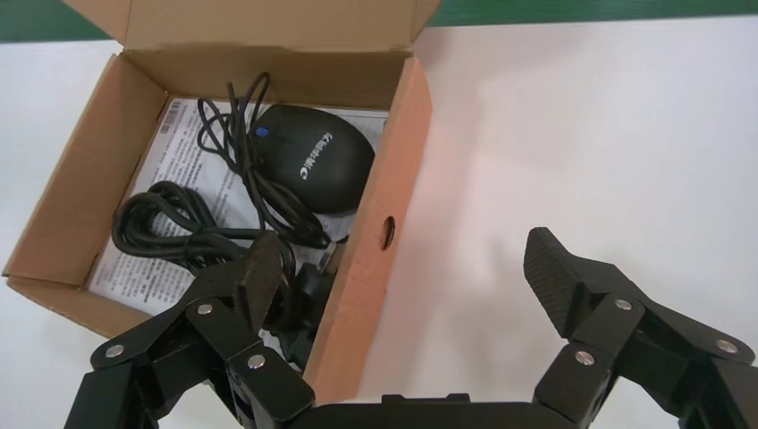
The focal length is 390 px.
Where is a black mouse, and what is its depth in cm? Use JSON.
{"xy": [314, 149], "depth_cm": 22.0}
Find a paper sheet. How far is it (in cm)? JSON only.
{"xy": [146, 283], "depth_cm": 27.3}
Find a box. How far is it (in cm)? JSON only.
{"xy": [330, 45], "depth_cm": 20.9}
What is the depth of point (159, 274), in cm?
27.1
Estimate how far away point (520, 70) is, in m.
0.226
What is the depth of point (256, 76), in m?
0.255
